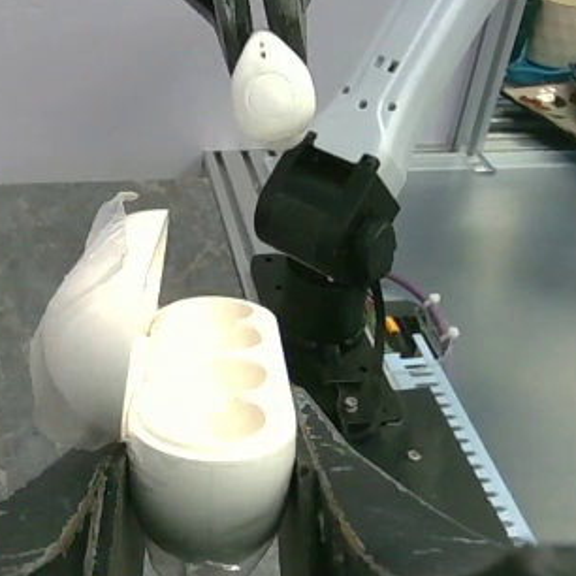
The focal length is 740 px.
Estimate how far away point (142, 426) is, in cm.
10.0
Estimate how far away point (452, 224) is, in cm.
70.7
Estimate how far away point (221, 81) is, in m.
0.745
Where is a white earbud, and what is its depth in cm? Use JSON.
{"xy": [273, 91], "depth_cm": 13.7}
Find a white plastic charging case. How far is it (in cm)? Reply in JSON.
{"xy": [181, 381], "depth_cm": 10.9}
